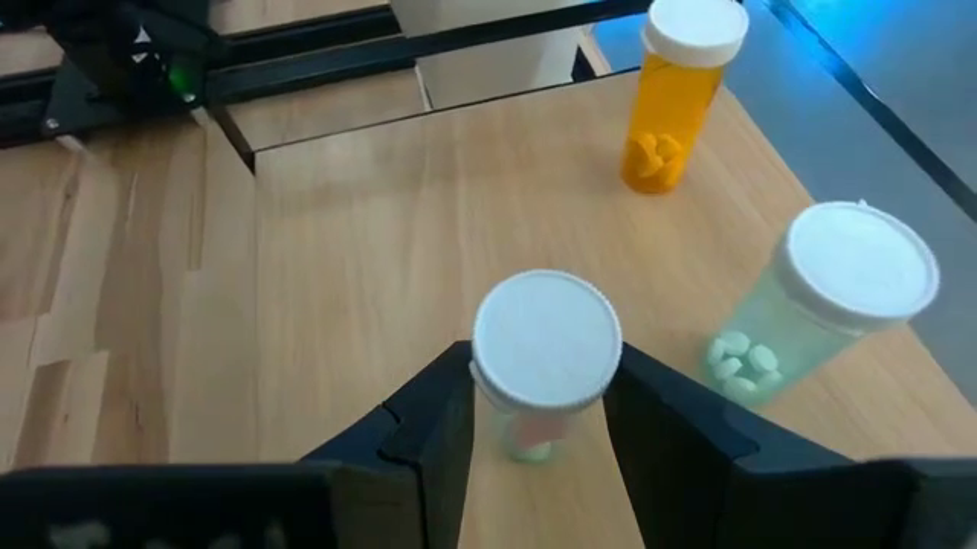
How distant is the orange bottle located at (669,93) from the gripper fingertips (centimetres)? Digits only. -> 8.9
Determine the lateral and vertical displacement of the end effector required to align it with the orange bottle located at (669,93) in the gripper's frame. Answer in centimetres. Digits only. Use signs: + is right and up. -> (+3.9, +5.5)
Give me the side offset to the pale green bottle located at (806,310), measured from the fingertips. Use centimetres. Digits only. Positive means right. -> +4.6
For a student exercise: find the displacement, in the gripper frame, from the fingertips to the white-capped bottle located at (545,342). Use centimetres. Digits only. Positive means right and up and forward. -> (-0.2, +1.4, -1.8)
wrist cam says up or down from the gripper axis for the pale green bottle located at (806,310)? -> up
